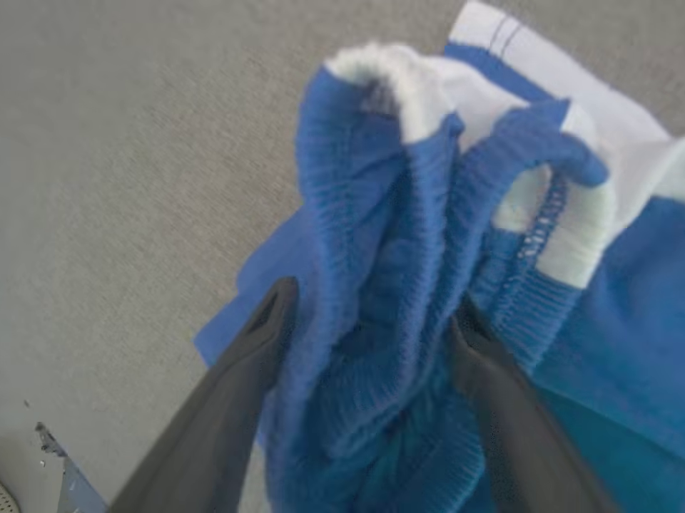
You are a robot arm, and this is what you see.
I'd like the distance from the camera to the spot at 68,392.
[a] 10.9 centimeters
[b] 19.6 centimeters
[b]

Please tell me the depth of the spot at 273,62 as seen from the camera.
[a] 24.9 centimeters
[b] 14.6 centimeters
[b]

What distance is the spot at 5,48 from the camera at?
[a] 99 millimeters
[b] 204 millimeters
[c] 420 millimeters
[b]

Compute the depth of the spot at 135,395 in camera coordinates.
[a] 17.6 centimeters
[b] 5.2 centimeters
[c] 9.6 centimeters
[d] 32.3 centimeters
[a]

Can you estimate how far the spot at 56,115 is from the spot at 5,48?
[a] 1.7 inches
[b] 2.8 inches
[b]

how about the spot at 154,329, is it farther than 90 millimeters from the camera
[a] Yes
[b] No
[a]

